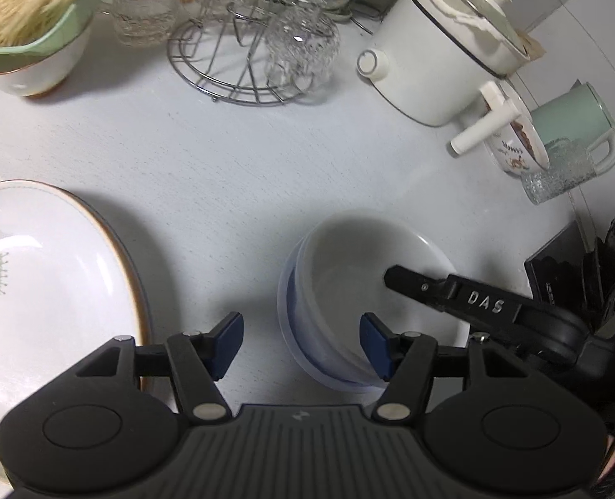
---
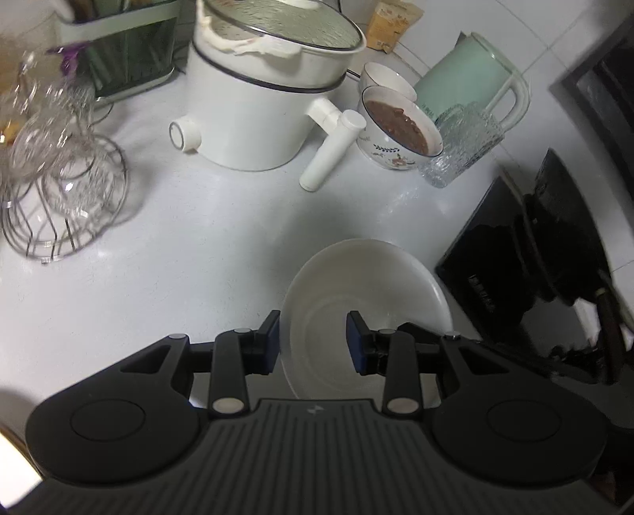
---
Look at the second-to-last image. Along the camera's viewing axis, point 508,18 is twenty-one inches out.
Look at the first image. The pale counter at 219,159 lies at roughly ten inches from the camera.
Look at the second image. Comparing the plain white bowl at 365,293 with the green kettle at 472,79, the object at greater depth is the green kettle.
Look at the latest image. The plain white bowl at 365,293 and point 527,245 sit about sixteen inches from each other.
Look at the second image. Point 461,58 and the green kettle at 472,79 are two inches apart.
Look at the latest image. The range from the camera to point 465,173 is twenty-two inches.
